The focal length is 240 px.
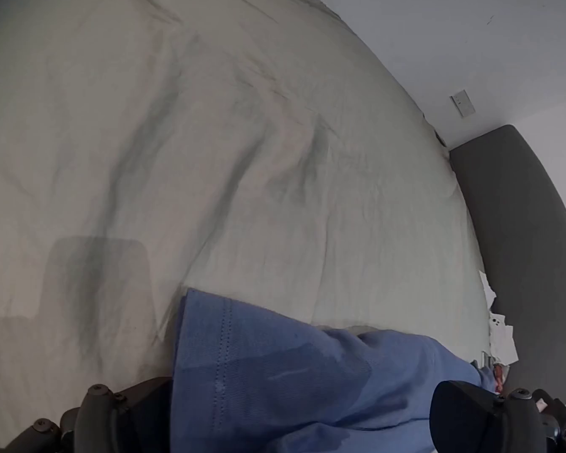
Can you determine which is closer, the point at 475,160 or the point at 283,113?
the point at 283,113

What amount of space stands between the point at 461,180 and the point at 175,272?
147.6cm

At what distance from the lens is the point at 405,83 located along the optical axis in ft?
3.465

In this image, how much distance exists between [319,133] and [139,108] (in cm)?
17.1

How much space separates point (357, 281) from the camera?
189mm

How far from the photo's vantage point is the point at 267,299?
5.16 inches

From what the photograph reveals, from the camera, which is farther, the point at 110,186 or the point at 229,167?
the point at 229,167

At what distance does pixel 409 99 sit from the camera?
101.7cm

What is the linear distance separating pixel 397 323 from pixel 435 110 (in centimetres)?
142.7

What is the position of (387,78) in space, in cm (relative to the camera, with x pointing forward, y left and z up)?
(80.4, -38.8, 61.7)

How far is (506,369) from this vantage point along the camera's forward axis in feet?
1.675

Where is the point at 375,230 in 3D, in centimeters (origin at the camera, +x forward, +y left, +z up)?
(23.9, -9.6, -0.2)

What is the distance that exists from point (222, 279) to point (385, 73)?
113.2cm

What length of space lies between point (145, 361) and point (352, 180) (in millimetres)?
237

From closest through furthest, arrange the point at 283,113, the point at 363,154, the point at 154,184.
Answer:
the point at 154,184 < the point at 283,113 < the point at 363,154

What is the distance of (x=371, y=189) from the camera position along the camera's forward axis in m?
0.271

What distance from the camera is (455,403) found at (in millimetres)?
51

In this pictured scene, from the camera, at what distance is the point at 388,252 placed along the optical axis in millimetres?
243

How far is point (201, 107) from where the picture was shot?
15.5cm

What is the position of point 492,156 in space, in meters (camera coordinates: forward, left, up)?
(0.974, -1.139, 0.454)

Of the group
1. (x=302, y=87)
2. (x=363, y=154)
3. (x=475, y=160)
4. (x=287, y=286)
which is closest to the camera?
(x=287, y=286)

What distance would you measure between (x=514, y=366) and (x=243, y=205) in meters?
1.078
